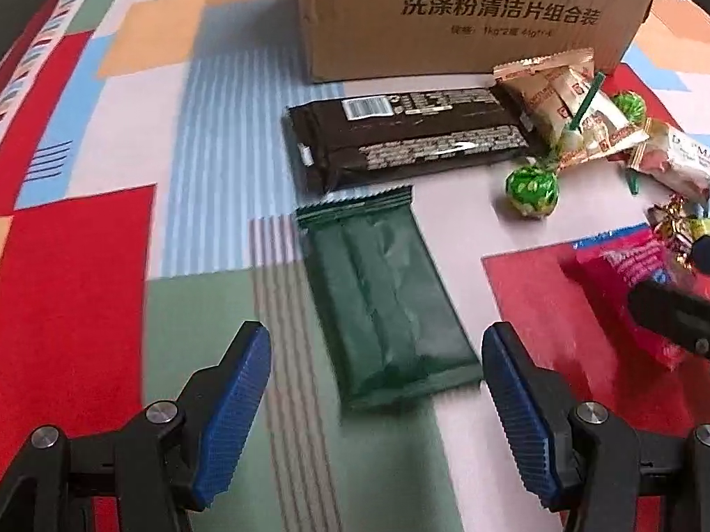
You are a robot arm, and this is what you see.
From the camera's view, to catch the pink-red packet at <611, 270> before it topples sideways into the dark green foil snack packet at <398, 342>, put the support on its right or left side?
Left
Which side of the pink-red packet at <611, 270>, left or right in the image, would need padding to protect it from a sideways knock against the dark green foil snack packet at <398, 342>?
Left
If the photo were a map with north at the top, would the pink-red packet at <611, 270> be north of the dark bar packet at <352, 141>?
No
